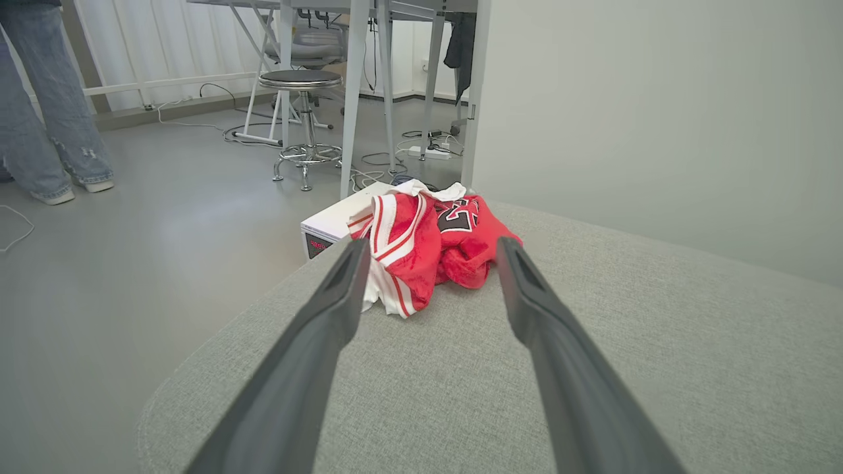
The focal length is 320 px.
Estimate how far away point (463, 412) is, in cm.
23.1
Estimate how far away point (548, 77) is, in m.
0.642
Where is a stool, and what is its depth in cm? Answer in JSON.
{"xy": [301, 76], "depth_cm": 127.0}
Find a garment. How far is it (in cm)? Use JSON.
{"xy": [428, 247], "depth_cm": 32.6}
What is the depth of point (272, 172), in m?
1.587
